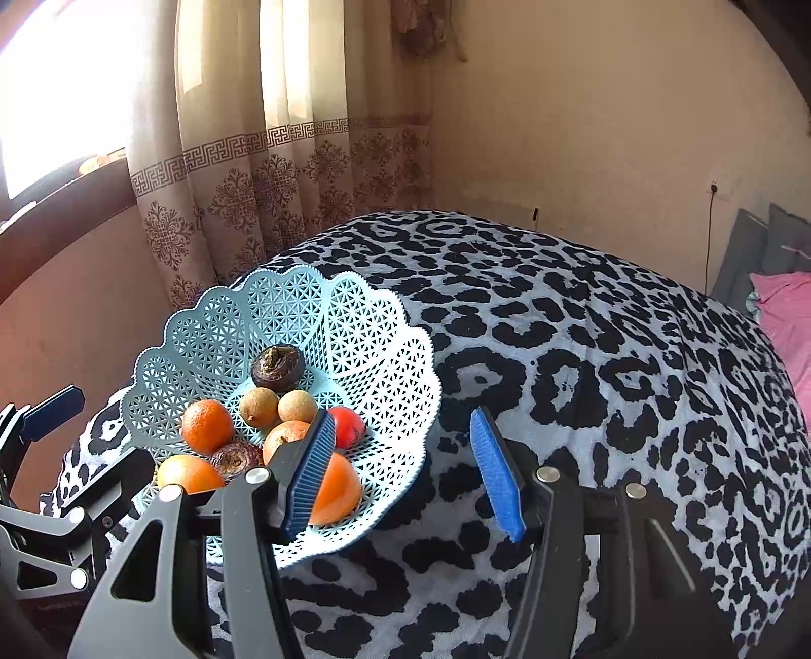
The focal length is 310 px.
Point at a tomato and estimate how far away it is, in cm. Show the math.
Location: (347, 427)
Opposite edges: (344, 406), (352, 446)
Span in the image = sqrt((352 - 344)^2 + (446 - 406)^2) = 41 px
Real span ≈ 2.5 cm
Distance = focal length * real span / span in the image = 310 * 2.5 / 41 = 18.9 cm
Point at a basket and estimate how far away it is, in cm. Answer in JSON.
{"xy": [354, 330], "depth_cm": 23.5}
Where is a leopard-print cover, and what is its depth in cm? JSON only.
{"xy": [582, 330], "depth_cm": 26.3}
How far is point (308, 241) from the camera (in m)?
0.397
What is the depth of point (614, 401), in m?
0.202
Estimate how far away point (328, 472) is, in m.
0.133
